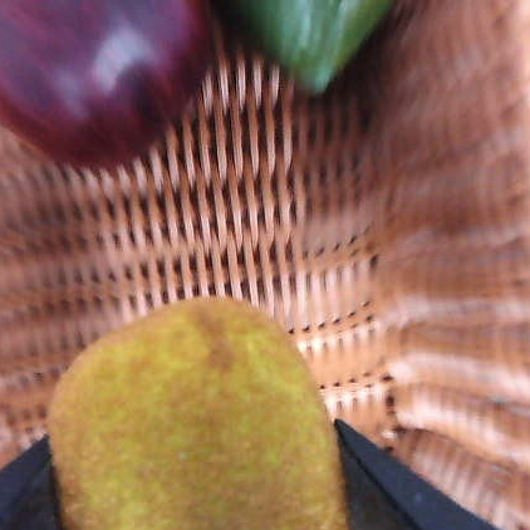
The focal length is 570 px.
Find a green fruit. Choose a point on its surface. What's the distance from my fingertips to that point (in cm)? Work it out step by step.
Where the fingertips would meet: at (208, 438), depth ≈ 12.3 cm
Green fruit: at (192, 440), depth ≈ 8.9 cm
Ahead = object depth - fingertip depth = 8.9 - 12.3 = -3.4 cm
Right of the fingertips ≈ -0.3 cm
Down from the fingertips ≈ -0.8 cm
Straight-line distance = sqrt(ahead^2 + right^2 + down^2) = sqrt((-3.4)^2 + (-0.3)^2 + (-0.8)^2) = 3.5 cm
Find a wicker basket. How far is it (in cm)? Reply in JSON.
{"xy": [400, 212], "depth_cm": 17.0}
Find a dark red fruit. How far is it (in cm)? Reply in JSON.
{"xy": [87, 75], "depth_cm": 12.7}
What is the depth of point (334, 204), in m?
0.18
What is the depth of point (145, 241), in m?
0.19
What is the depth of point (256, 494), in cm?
9.0
